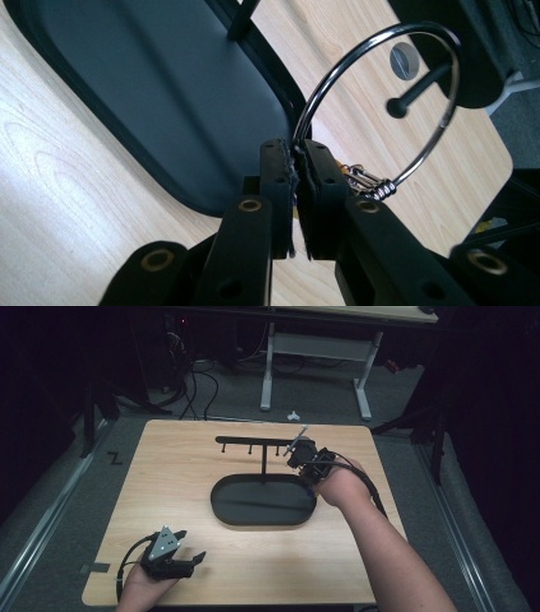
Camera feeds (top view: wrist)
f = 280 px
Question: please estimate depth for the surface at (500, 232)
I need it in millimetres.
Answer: Somewhere near 1121mm.

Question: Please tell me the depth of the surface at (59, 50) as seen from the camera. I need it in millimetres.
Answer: Around 225mm.

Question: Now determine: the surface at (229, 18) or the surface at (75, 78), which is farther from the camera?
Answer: the surface at (229, 18)

